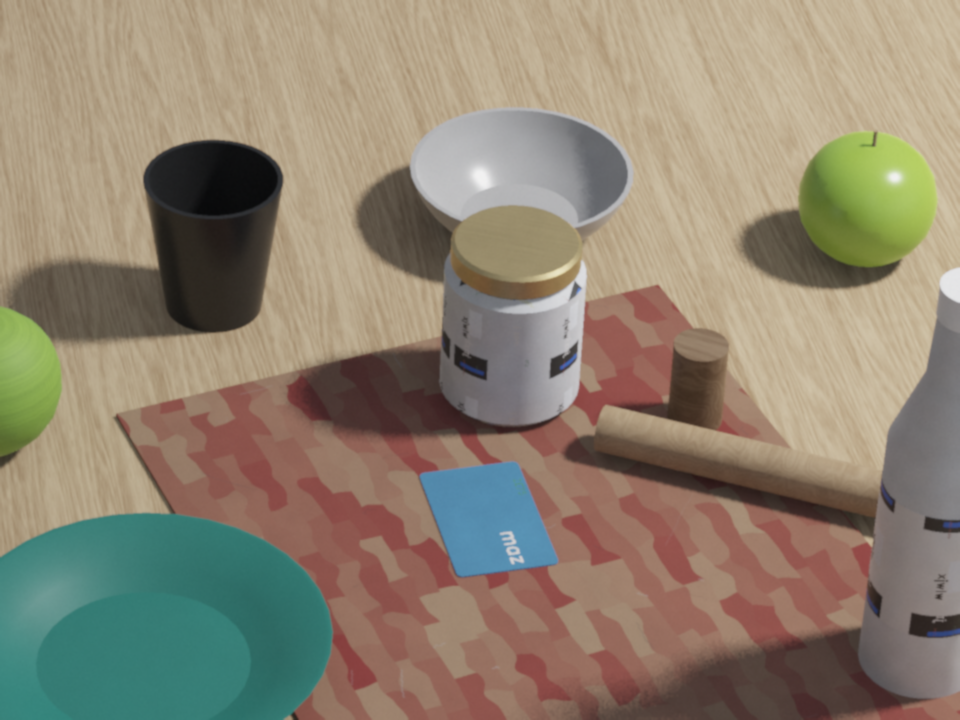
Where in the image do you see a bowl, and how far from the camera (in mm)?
(522, 167), 2215 mm

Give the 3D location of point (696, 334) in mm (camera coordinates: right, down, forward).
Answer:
(116, -14, 2020)

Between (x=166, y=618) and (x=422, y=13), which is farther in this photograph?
(x=422, y=13)

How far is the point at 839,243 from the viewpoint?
2.134m

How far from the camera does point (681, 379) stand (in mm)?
2014

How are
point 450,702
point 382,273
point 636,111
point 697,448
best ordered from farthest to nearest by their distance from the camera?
point 636,111, point 382,273, point 697,448, point 450,702

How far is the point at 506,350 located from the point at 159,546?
0.711 ft

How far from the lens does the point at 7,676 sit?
184.1 cm

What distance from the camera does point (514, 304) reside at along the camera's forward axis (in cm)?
197.9

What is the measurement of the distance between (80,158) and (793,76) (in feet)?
1.456

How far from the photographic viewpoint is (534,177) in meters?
2.213

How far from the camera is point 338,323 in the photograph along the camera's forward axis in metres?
2.103

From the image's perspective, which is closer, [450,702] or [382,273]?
[450,702]

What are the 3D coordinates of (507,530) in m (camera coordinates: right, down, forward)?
(0.014, 0.089, 1.960)

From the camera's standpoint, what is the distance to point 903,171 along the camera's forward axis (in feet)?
6.974

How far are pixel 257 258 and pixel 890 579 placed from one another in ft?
1.402

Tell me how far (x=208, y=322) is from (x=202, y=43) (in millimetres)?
299

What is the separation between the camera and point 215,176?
210.0cm

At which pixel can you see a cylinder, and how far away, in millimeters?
[698,378], 2008 millimeters
